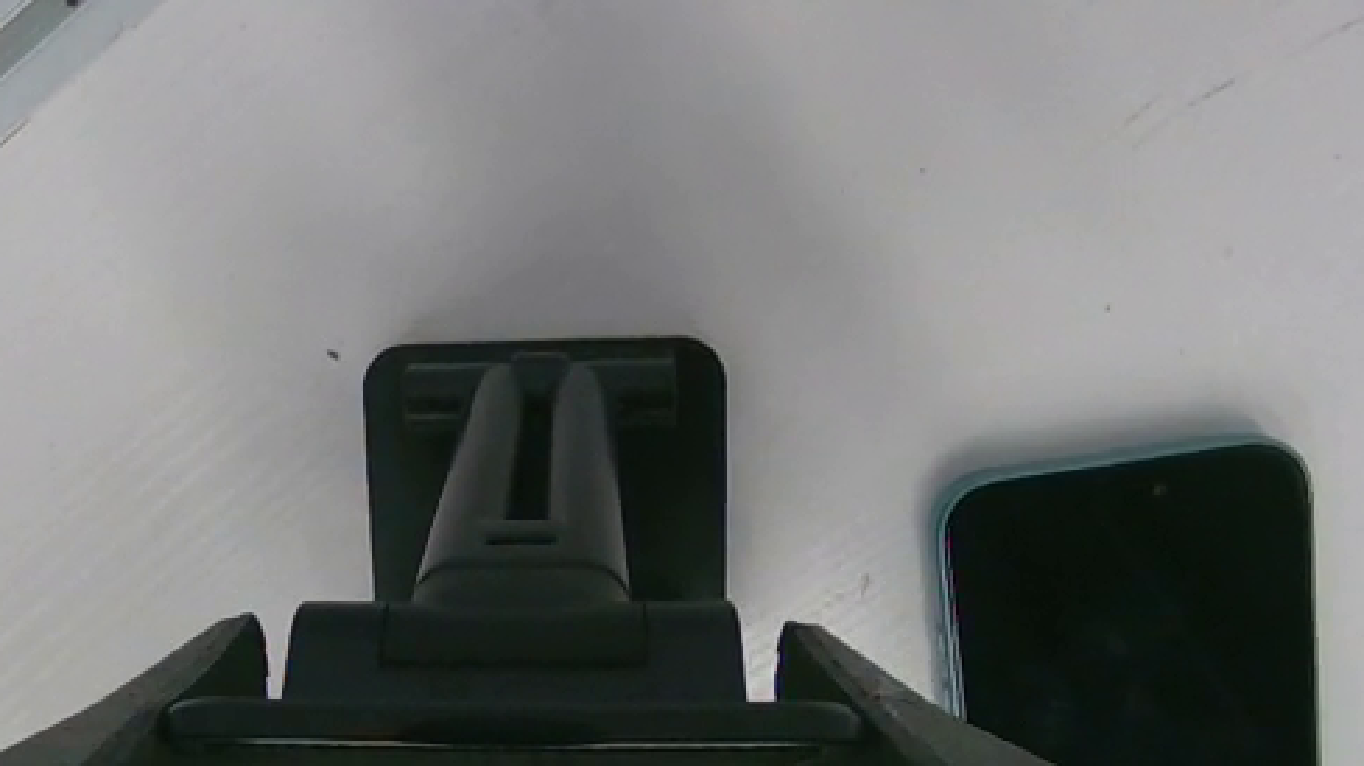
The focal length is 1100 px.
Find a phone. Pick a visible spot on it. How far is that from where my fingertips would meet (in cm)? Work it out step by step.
Where the fingertips would meet: at (522, 647), depth ≈ 14.9 cm
Phone: at (1127, 599), depth ≈ 21.2 cm
Forward = object depth − fingertip depth = 21.2 − 14.9 = 6.3 cm
Right of the fingertips ≈ 11.7 cm
Down from the fingertips ≈ -0.2 cm
Distance = √(forward² + right² + down²) = √(6.3² + 11.7² + (-0.2)²) = 13.3 cm
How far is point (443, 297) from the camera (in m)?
0.221
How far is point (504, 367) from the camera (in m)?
0.191
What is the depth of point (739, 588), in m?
0.225
